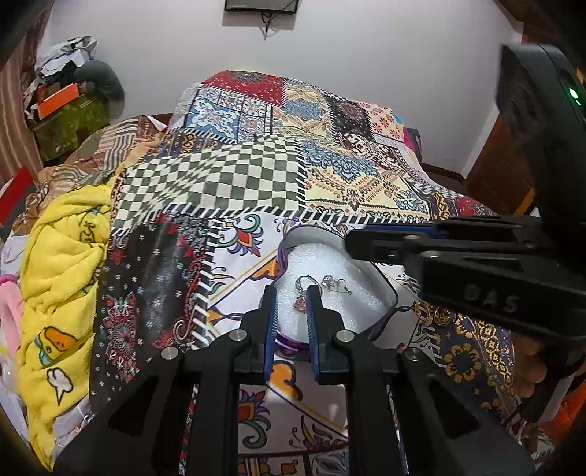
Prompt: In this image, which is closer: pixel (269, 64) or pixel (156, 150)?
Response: pixel (156, 150)

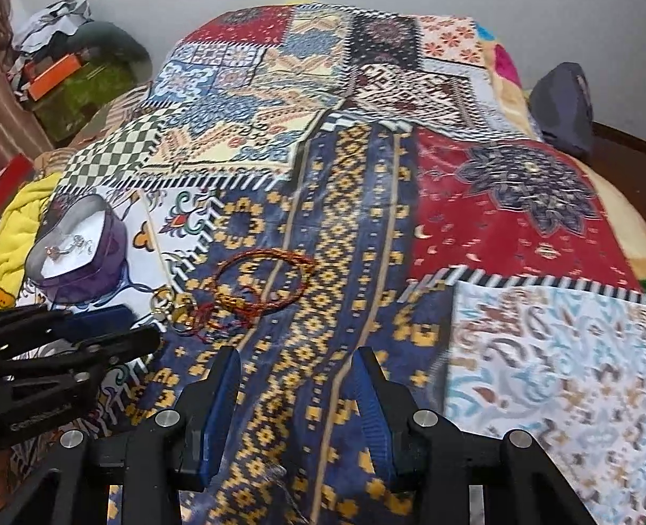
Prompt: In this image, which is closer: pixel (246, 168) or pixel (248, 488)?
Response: pixel (248, 488)

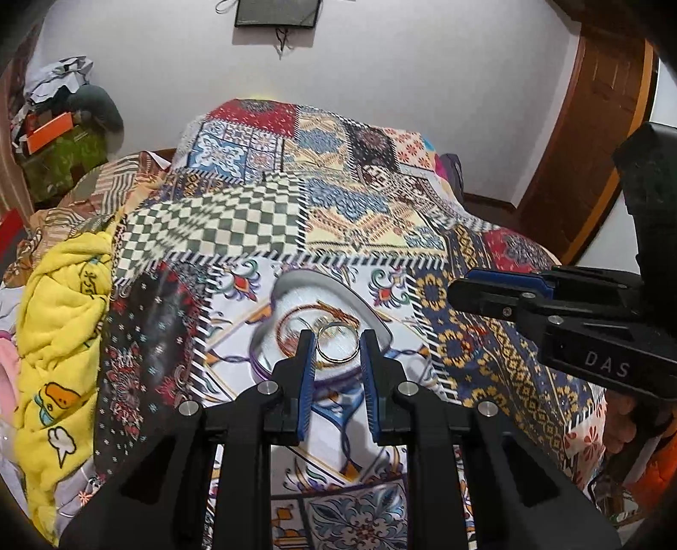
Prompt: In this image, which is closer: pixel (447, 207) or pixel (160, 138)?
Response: pixel (447, 207)

